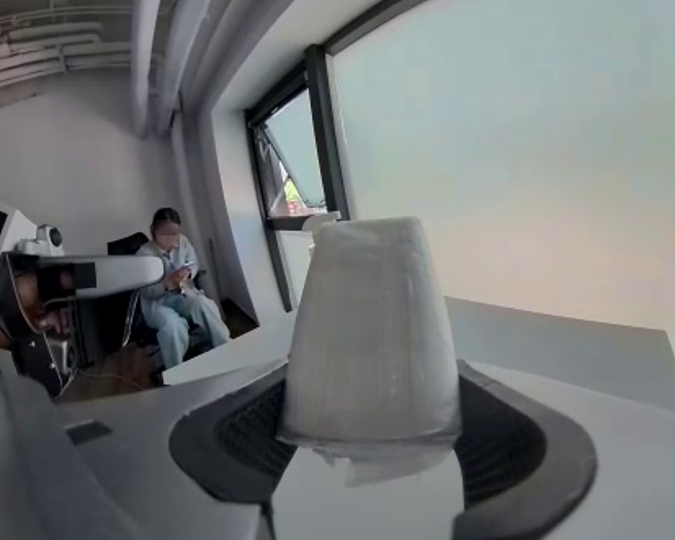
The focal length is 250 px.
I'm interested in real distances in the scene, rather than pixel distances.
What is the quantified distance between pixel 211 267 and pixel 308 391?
9.531 ft

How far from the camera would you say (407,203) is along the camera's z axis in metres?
0.944

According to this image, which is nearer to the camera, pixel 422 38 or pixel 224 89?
pixel 422 38

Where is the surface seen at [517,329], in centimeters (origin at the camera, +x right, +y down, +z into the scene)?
(33.1, 12.0, 38.6)

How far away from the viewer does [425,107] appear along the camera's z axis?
0.723 meters

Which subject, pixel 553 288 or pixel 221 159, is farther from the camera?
pixel 221 159

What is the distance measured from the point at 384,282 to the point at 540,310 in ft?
2.818

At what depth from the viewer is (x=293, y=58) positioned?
1.006 meters

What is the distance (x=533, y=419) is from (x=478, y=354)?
14.67 inches

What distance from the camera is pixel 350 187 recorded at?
3.792 ft

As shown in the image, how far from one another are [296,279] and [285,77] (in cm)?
138.5

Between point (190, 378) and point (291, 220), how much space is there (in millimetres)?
1267

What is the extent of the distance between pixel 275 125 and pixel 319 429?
190.7 cm

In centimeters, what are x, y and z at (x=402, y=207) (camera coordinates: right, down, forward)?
(26.6, -26.0, 96.9)

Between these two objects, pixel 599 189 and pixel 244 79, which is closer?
pixel 599 189

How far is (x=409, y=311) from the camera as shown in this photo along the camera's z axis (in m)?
0.097

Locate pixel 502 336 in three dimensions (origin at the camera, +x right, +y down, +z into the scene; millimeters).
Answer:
(295, 127, 384)

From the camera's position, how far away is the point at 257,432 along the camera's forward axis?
3.28 inches

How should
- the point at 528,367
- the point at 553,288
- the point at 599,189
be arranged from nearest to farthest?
the point at 528,367 → the point at 599,189 → the point at 553,288

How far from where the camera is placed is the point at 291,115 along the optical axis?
1390 mm

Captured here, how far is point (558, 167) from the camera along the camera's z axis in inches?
18.90

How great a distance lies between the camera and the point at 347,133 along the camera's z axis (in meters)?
1.059

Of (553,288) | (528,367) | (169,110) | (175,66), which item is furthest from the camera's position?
(169,110)
